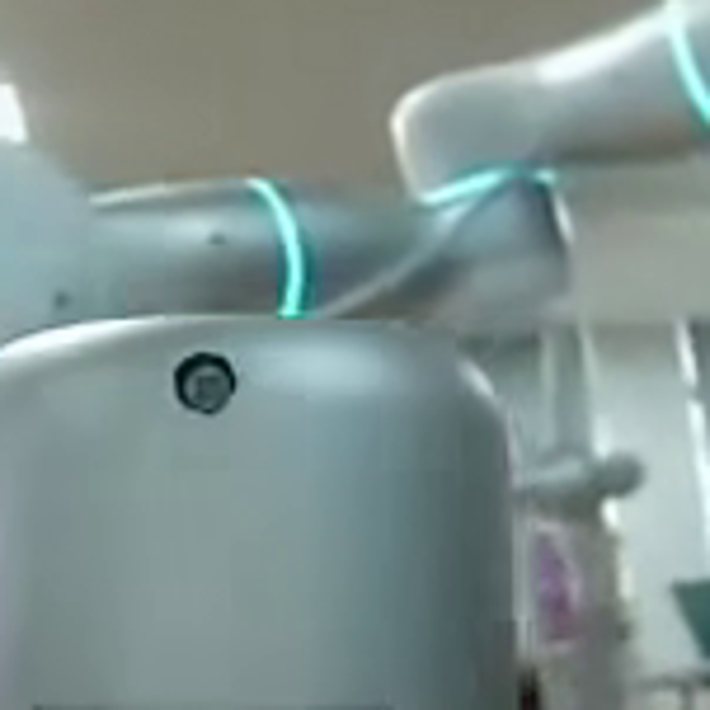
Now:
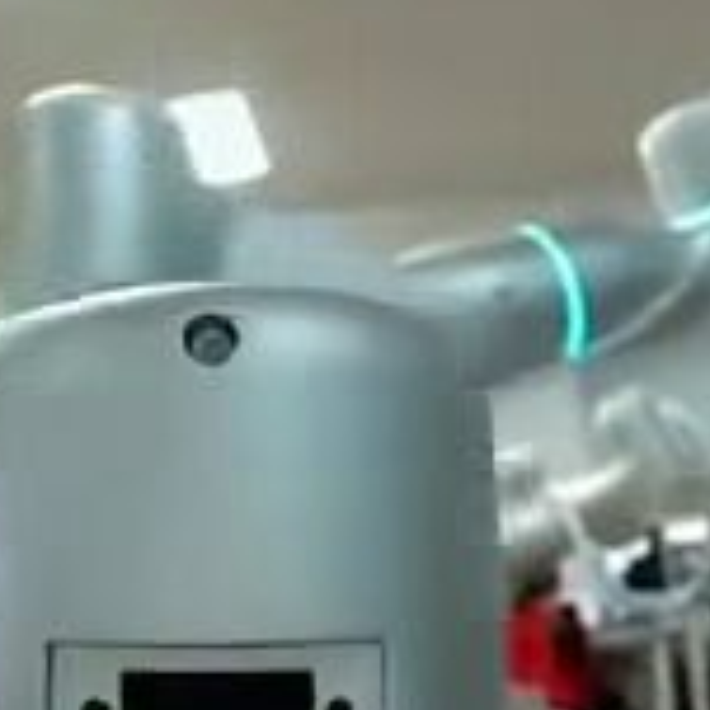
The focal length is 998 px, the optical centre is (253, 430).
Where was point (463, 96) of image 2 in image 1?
[235, 112]
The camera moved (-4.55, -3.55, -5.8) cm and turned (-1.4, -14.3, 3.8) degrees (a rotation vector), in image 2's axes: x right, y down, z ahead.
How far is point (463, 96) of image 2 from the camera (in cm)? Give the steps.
In image 1: (235, 112)
Lens distortion: too large to triangulate
Estimated depth ≈ 325.1 cm
